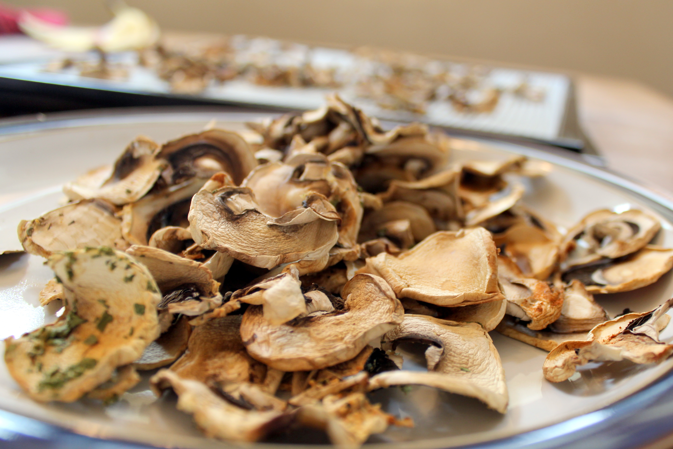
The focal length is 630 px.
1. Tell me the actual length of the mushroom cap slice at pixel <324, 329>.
From one end to the other, the mushroom cap slice at pixel <324, 329> is roughly 35 millimeters.
